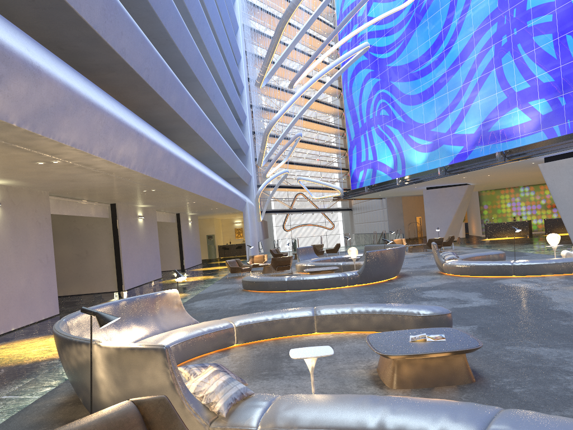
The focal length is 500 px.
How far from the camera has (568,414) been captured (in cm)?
422

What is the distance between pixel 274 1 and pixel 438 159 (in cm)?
3251

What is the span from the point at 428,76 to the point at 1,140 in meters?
29.4

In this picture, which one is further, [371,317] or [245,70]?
[245,70]

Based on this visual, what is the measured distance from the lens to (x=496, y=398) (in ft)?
15.5

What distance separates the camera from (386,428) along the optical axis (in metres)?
3.37

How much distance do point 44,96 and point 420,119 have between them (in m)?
29.7

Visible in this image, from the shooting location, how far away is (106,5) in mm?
9748

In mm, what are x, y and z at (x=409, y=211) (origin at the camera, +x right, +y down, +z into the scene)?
(12530, -2033, 50363)

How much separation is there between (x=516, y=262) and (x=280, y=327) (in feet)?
26.9

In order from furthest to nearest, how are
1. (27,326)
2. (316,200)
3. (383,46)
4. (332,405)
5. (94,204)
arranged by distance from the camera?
1. (316,200)
2. (383,46)
3. (94,204)
4. (27,326)
5. (332,405)

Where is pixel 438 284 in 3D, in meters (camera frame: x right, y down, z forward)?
(4.06, 1.40, 13.19)

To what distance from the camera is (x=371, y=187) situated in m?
37.6

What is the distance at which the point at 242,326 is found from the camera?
7.87 meters

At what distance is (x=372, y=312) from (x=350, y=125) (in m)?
38.0

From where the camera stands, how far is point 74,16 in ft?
34.8

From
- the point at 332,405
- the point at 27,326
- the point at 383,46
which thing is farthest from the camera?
the point at 383,46

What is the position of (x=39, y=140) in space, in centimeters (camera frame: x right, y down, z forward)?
(-374, -138, 751)

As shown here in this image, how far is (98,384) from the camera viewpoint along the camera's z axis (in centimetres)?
417

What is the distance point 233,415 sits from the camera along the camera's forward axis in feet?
12.4

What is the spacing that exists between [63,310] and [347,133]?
34209mm

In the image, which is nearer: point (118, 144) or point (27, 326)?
point (118, 144)

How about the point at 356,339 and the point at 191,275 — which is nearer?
the point at 356,339
